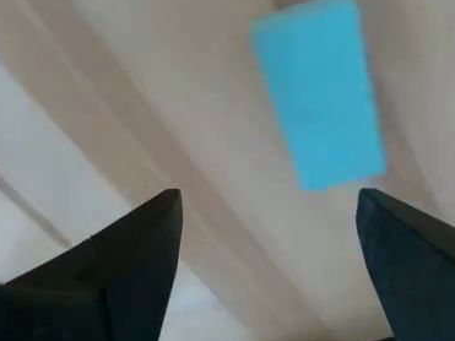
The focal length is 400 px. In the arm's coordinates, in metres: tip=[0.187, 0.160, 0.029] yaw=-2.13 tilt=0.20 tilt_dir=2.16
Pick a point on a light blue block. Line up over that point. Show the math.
Light blue block: at (319, 107)
Where the gripper would land: (272, 129)
Offset right in the picture: about 0.013 m
Offset up in the picture: about 0.019 m
Picture right, in the arm's axes = (cos(yaw), sin(yaw)) = (cos(-2.13), sin(-2.13)) = (-0.531, -0.848)
Picture up, in the arm's axes = (-sin(yaw), cos(yaw)) = (0.848, -0.531)
Move = offset right * picture right + offset up * picture up = 0.013 * (-0.531, -0.848) + 0.019 * (0.848, -0.531) = (0.009, -0.021) m
New position = tip + move = (0.187, 0.160) + (0.009, -0.021) = (0.196, 0.139) m
Distance to move = sqrt(0.009^2 + (-0.021)^2) = 0.023 m
Lined up to begin with (within 0.02 m)? 0.023 >= 0.02, so no
